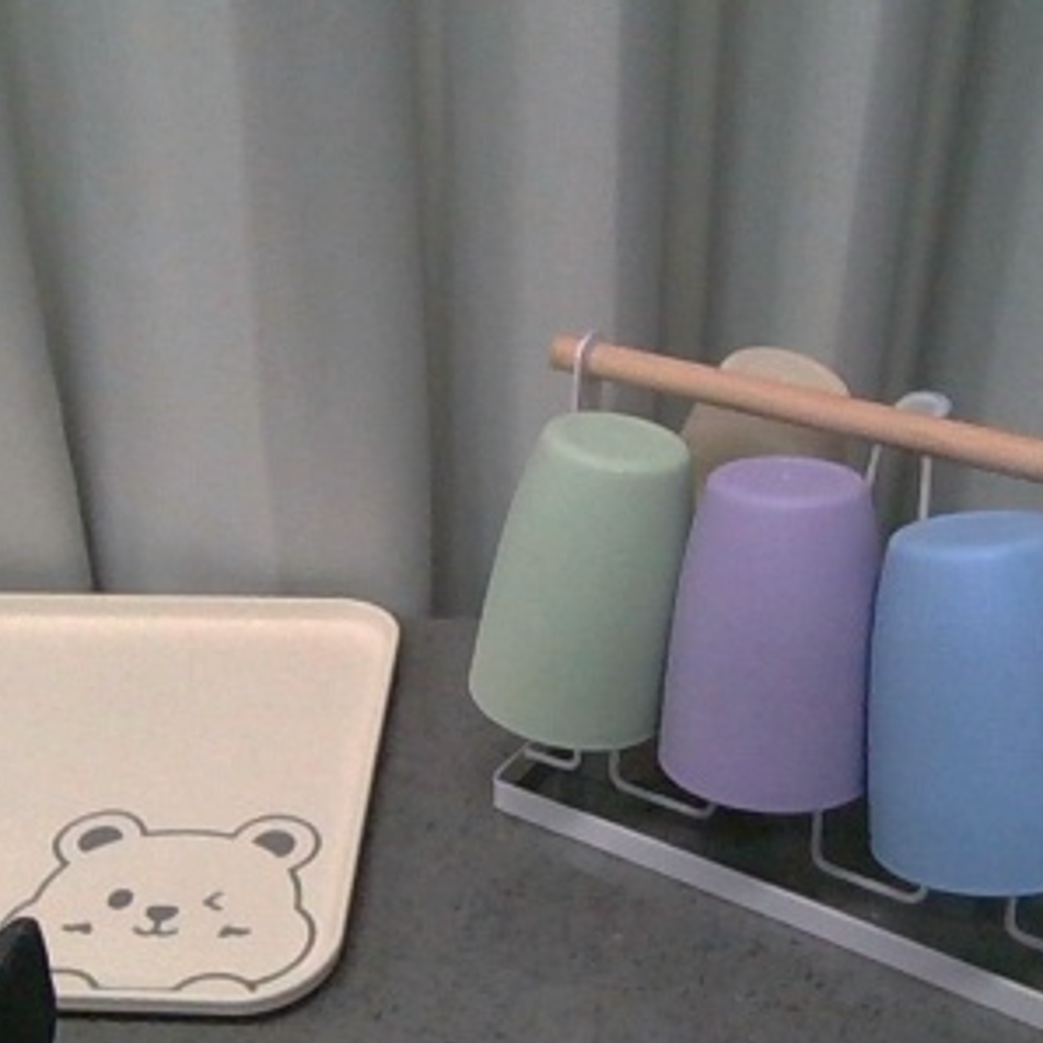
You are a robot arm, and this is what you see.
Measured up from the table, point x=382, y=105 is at 247 millimetres.
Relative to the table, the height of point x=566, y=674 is 84 millimetres.
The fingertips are 281 millimetres off the table.
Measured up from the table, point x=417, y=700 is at 0 millimetres.
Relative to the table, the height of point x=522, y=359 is 133 millimetres.
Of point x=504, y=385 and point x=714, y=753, point x=714, y=753 is lower.
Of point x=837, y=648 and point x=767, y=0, point x=837, y=648 is lower.
